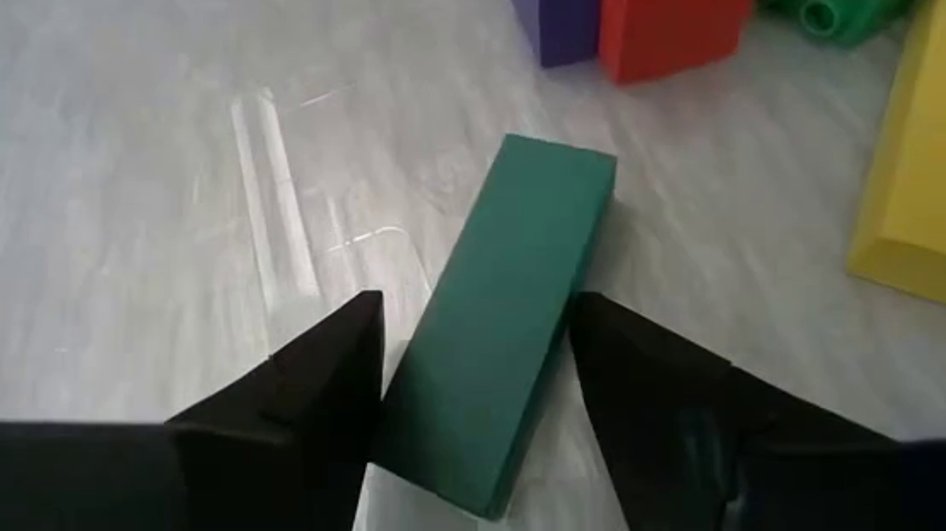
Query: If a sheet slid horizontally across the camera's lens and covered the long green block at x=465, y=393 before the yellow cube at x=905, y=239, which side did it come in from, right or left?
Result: left
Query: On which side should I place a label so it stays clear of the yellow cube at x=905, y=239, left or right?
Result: left
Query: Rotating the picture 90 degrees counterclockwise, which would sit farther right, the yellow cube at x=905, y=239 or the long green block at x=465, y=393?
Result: the long green block
